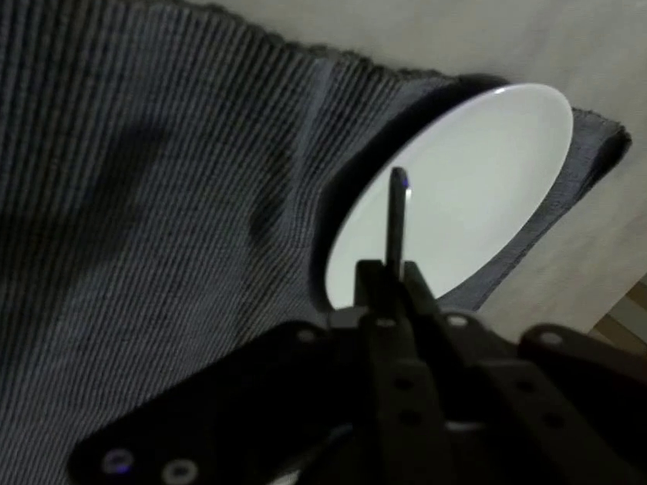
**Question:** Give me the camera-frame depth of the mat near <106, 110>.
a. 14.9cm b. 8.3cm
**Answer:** a

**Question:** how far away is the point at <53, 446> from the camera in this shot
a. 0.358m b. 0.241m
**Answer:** b

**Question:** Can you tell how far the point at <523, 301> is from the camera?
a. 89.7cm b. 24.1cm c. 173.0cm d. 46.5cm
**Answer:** d

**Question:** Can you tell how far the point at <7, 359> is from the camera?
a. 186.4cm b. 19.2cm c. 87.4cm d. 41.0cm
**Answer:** b

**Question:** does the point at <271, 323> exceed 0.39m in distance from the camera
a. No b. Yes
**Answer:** a

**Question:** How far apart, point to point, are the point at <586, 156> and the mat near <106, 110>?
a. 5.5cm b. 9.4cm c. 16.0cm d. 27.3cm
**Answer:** d

